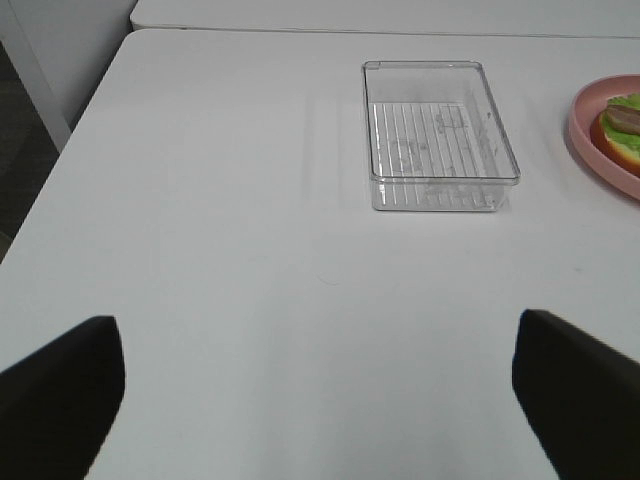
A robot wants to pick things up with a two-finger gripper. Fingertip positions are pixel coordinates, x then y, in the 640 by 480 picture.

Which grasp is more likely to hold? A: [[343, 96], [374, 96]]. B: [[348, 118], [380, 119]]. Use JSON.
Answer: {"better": "B", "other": "off_balance"}

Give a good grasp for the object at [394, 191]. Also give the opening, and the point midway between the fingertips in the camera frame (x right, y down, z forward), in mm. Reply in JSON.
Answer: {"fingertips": [[462, 132], [516, 145]], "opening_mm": 56, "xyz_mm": [178, -83, 516]}

